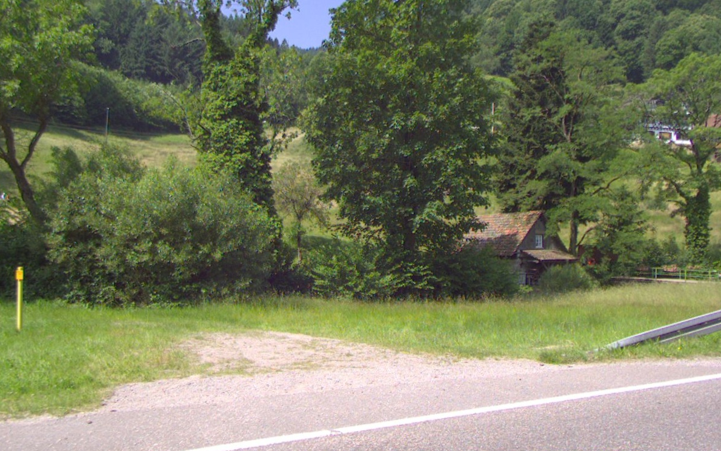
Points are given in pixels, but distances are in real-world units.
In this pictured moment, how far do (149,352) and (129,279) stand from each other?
12.3 metres

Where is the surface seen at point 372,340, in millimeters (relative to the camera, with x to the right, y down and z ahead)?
(195, 1885, 10157)

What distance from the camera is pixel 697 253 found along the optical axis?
204 ft

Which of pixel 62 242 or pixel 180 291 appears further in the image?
pixel 62 242

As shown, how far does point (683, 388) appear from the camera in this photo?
6.76m

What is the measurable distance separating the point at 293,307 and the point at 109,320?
613 cm

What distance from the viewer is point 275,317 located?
15906 mm

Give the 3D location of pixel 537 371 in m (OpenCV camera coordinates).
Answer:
(2.09, 1.69, 7.32)

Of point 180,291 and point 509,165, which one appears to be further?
point 509,165

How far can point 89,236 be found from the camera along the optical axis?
19799 millimetres

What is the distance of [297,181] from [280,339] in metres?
47.8

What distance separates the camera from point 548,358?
8464 mm

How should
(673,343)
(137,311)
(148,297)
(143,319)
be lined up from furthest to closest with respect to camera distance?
(148,297)
(137,311)
(143,319)
(673,343)

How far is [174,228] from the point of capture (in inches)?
724

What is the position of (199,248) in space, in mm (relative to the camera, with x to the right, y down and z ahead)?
(-4990, 689, 18050)

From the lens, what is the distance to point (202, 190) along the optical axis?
58.4 ft

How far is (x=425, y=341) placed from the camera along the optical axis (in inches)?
391

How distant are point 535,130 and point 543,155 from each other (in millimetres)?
6138

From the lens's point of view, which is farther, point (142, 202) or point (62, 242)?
point (62, 242)

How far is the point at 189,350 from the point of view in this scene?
8.63 metres

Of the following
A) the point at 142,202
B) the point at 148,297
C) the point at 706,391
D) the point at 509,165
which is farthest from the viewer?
the point at 509,165

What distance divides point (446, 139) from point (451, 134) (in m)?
0.76

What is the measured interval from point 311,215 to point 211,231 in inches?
2260
